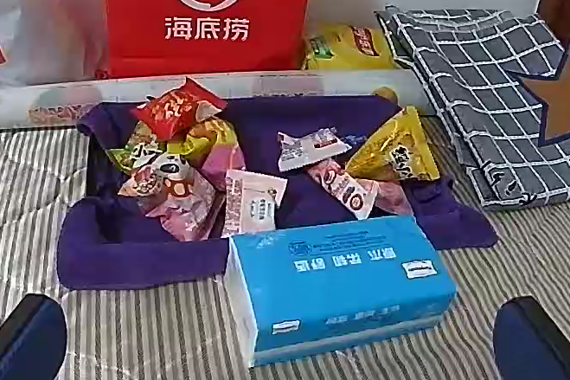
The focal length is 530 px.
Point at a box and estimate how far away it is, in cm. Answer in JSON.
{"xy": [315, 289], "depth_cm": 35.5}
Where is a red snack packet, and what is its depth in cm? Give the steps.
Position in the image: (170, 113)
Endpoints: (148, 127), (209, 92)
Size in the image = sqrt((209 - 148)**2 + (127 - 92)**2) = 70 px
Actual size ~ 6.4 cm
Distance = focal length * actual size / size in the image = 530 * 6.4 / 70 = 48.5 cm
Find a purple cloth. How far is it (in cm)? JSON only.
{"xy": [108, 246], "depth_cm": 38.9}
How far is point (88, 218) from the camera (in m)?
0.407
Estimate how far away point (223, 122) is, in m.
0.490
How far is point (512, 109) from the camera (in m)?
0.624
